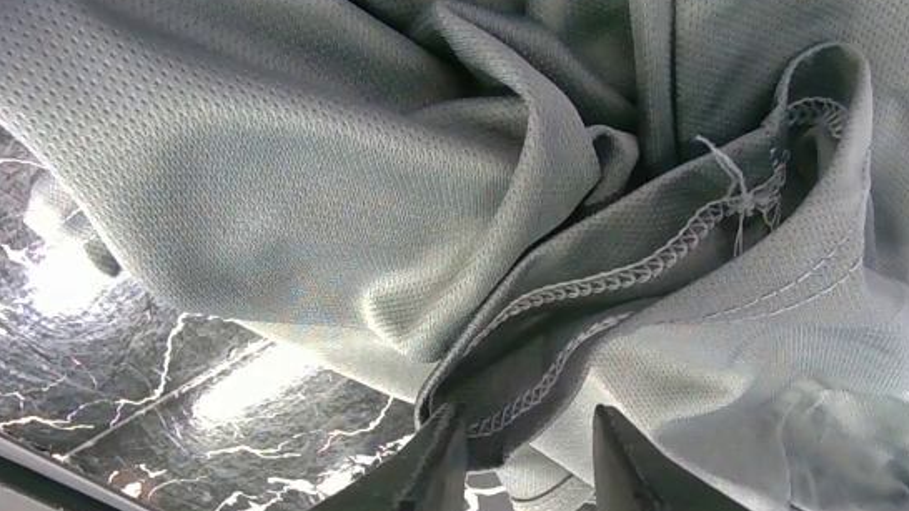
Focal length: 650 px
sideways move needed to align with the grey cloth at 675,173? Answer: right: 30mm
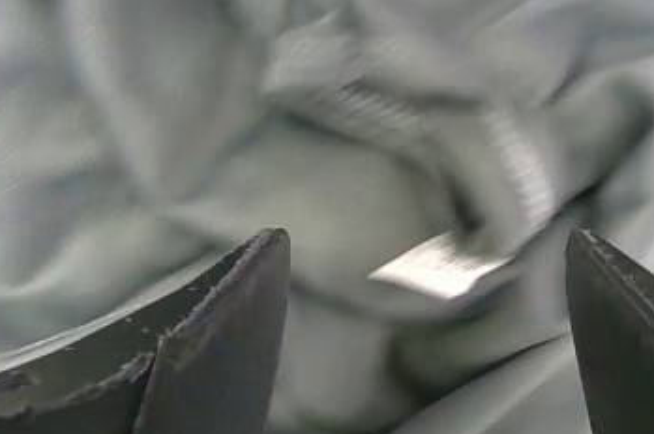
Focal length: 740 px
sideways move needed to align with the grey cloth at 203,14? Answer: left: 55mm
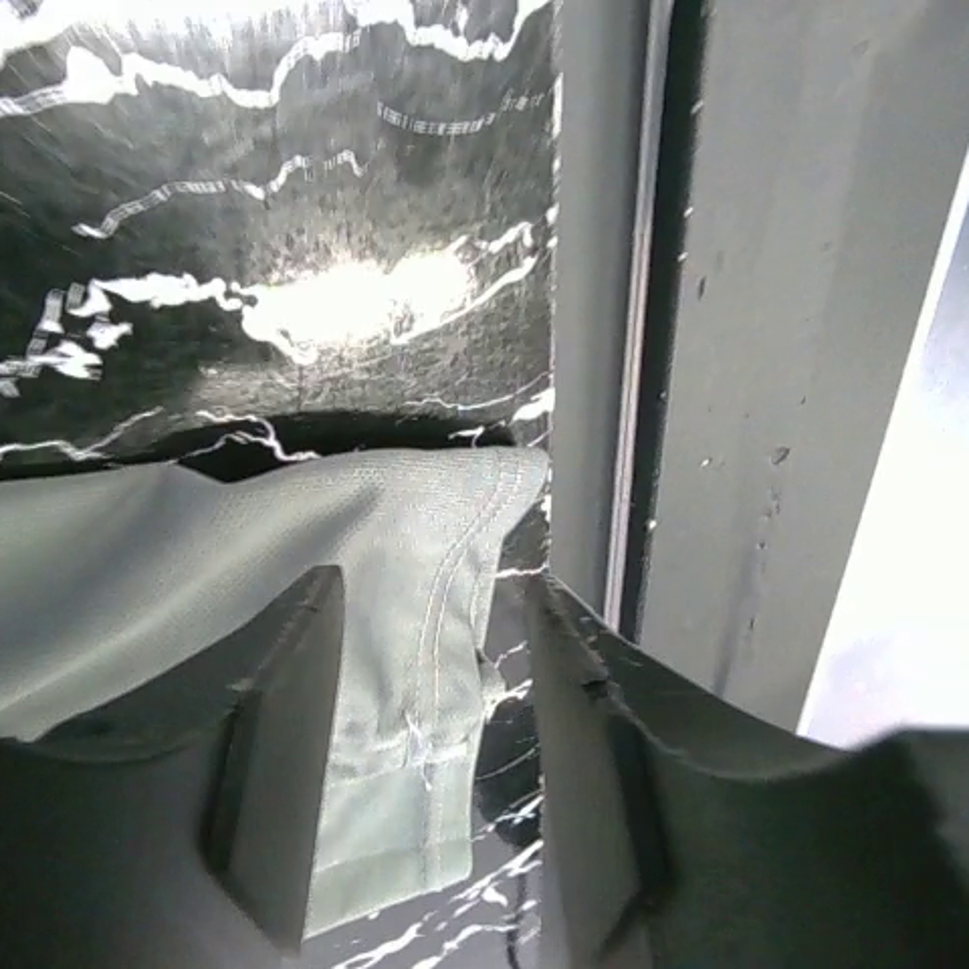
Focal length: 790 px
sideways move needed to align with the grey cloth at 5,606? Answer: left: 95mm
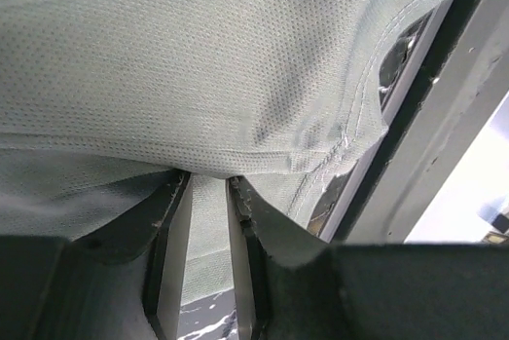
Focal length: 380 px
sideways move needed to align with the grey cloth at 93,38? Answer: left: 29mm
